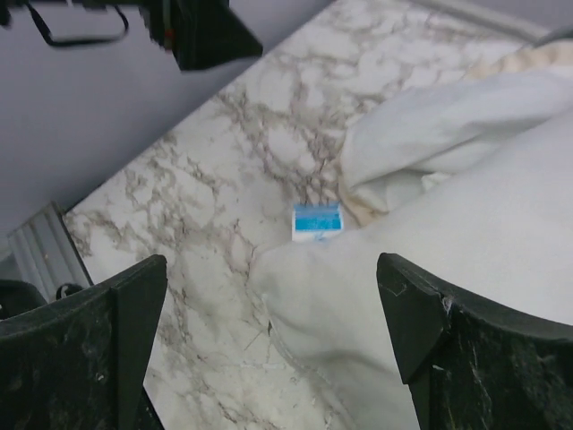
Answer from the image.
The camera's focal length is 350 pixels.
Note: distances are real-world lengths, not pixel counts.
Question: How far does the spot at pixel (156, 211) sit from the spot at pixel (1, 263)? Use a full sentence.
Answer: Taking depth into account, the spot at pixel (1, 263) and the spot at pixel (156, 211) are 288 millimeters apart.

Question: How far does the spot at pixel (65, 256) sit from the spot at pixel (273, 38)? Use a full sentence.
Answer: The distance separating the spot at pixel (273, 38) and the spot at pixel (65, 256) is roughly 541 millimeters.

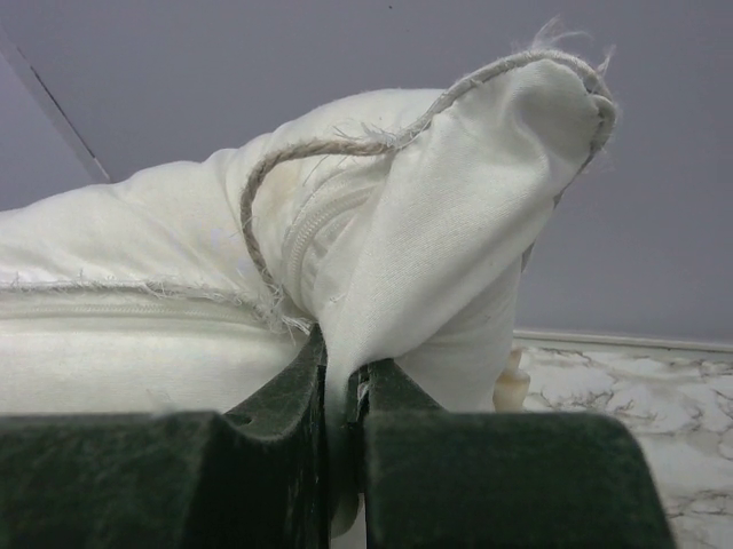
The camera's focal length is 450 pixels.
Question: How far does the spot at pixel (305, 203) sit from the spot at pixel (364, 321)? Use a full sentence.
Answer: Taking depth into account, the spot at pixel (364, 321) and the spot at pixel (305, 203) are 39 millimeters apart.

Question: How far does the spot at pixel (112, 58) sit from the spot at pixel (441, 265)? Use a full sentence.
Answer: The distance separating the spot at pixel (441, 265) and the spot at pixel (112, 58) is roughly 699 millimeters.

